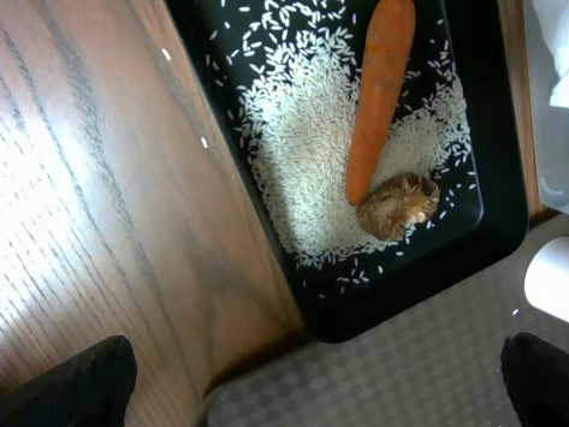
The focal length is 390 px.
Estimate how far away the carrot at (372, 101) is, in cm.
24.9
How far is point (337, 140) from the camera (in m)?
0.27
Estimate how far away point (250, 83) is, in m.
0.24
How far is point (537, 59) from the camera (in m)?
0.30
